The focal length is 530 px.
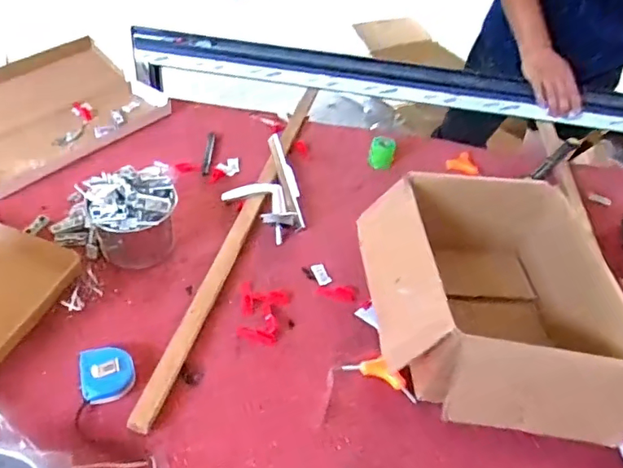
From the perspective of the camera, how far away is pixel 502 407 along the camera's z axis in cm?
63.8

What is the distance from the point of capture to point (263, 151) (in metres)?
1.062

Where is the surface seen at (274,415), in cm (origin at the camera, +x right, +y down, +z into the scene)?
(-4.9, 23.2, 67.6)

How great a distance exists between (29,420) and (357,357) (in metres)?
0.429

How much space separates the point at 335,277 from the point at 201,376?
0.275 meters

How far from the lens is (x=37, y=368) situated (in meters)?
0.680

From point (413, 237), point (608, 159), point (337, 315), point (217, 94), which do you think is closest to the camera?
point (413, 237)

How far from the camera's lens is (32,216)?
2.836ft

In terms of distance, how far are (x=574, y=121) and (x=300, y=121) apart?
2.088 feet

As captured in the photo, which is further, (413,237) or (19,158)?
(19,158)

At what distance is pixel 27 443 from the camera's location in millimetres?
586

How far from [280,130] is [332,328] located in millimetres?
508

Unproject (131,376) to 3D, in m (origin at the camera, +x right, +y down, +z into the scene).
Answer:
(-0.233, 0.184, 0.668)

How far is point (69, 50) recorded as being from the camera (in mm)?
1138

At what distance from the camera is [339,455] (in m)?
0.649

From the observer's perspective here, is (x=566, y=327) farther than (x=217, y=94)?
No

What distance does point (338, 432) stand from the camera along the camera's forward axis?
67.0cm

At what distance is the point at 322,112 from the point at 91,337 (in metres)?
2.183

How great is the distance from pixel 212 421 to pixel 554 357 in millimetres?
412

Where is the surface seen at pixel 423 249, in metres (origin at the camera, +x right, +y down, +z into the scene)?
(0.144, 0.020, 0.703)

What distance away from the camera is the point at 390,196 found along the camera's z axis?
2.628 ft

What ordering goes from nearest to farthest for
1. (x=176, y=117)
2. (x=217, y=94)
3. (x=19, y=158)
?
(x=19, y=158)
(x=176, y=117)
(x=217, y=94)
